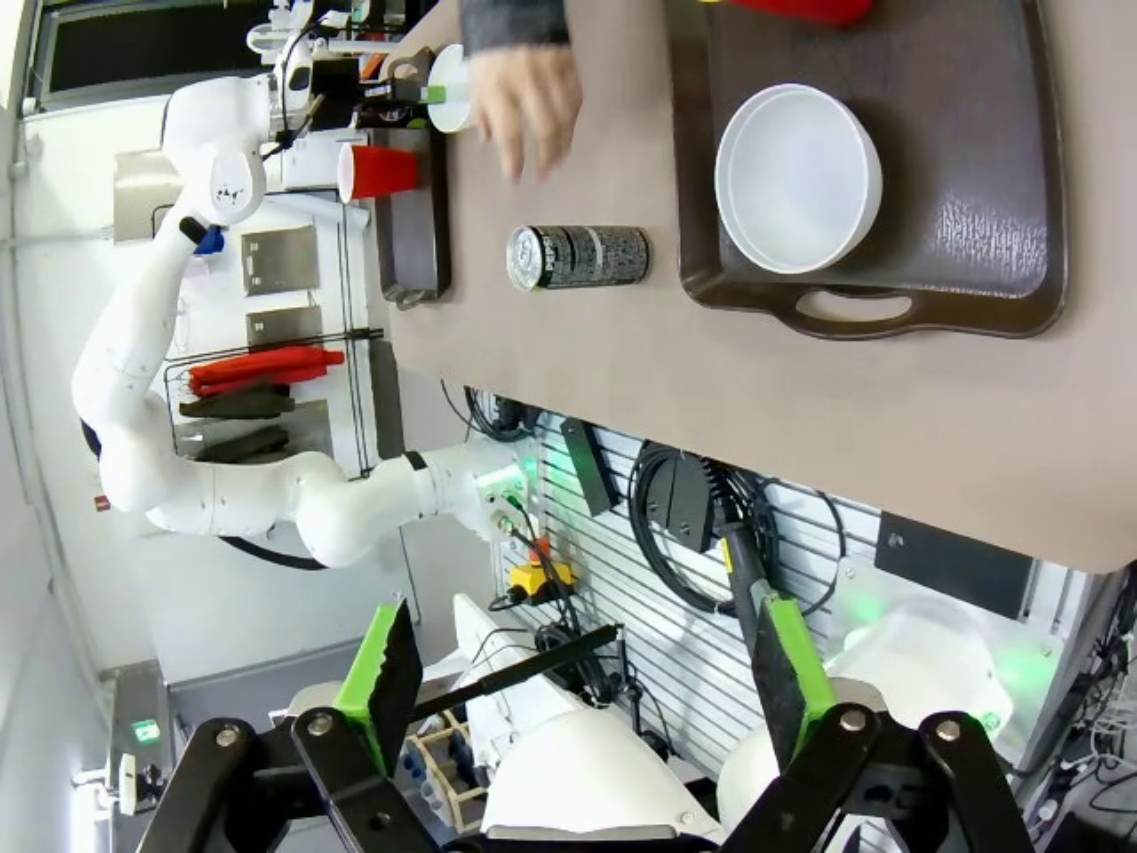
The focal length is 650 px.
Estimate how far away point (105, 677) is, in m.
3.582
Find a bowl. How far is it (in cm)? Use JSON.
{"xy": [800, 164], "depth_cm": 38.1}
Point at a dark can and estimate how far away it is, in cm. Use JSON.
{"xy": [546, 256], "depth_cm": 47.4}
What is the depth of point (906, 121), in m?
0.312
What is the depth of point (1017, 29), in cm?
23.4
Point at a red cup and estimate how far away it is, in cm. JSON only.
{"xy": [373, 173], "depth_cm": 84.9}
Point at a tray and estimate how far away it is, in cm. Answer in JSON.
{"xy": [946, 80], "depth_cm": 28.3}
